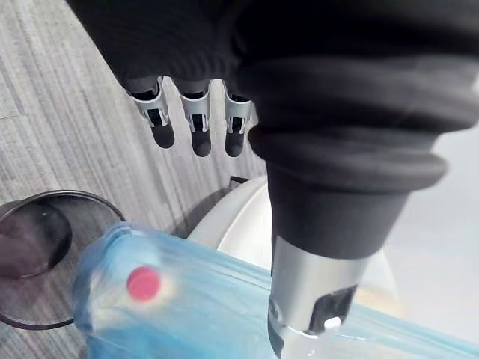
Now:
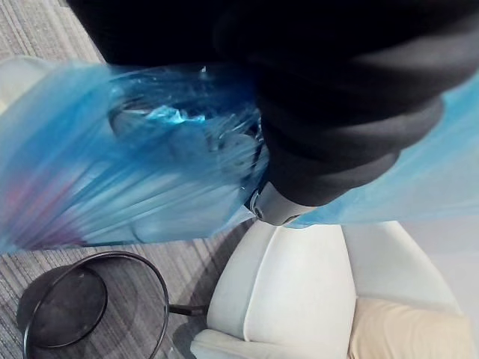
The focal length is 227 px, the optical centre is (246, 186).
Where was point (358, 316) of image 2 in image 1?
hidden
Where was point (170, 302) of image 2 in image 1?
hidden
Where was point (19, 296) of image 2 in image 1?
out of view
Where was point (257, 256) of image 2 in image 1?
[230, 216]
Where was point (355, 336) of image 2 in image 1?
hidden
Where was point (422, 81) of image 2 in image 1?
on the gripper
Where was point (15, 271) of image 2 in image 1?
out of view
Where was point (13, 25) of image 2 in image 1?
out of view
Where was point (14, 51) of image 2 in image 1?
out of view
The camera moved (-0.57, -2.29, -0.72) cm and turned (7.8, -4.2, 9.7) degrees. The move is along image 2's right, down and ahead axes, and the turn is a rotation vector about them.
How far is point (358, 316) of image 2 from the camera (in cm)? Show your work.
In image 1: hidden, so can't triangulate
Estimated depth ≈ 82.5 cm
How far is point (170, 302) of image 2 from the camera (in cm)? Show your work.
In image 1: hidden, so can't triangulate
Estimated depth ≈ 73.6 cm
